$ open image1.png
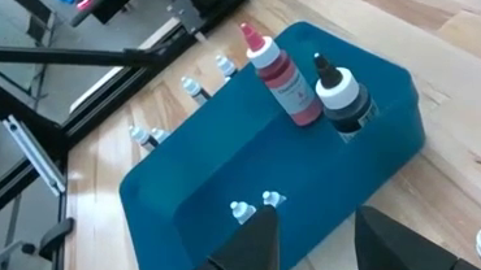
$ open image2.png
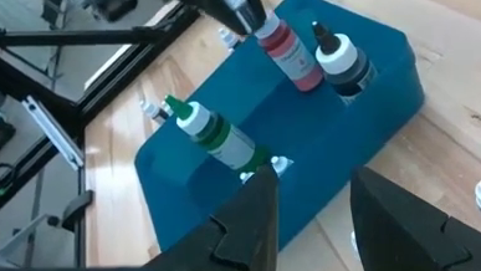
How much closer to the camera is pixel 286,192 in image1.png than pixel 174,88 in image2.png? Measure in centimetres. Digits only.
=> 23.8
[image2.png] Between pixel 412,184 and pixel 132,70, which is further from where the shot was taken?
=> pixel 132,70
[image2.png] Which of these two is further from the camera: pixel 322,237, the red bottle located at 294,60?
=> red bottle located at 294,60
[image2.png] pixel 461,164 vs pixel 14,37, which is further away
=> pixel 14,37
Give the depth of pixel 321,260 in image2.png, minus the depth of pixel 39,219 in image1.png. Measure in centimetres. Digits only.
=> -230.2
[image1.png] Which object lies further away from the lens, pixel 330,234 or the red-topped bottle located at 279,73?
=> red-topped bottle located at 279,73
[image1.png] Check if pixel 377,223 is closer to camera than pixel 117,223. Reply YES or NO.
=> YES.
